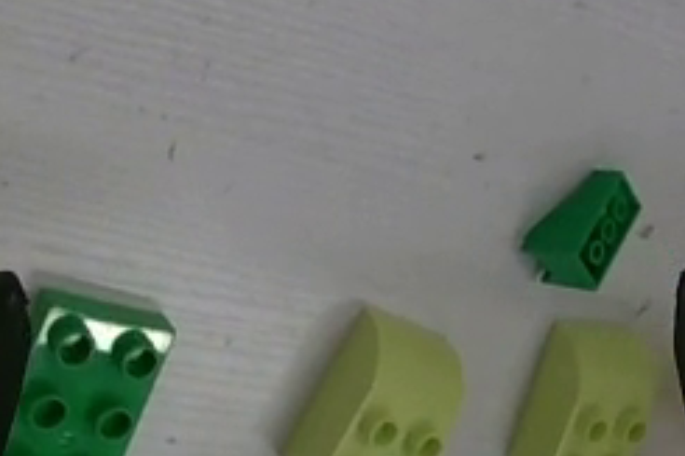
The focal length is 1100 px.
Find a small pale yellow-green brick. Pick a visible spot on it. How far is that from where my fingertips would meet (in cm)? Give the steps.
Where the fingertips would meet: at (342, 294), depth ≈ 14.9 cm
Small pale yellow-green brick: at (580, 432), depth ≈ 31.6 cm
Ahead = object depth − fingertip depth = 31.6 − 14.9 = 16.7 cm
Right of the fingertips ≈ 6.2 cm
Down from the fingertips ≈ 5.8 cm
Total distance = √(ahead² + right² + down²) = √(16.7² + 6.2² + 5.8²) = 18.7 cm
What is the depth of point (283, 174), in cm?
26.6
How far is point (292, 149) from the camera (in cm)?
26.5
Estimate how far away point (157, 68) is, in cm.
24.2
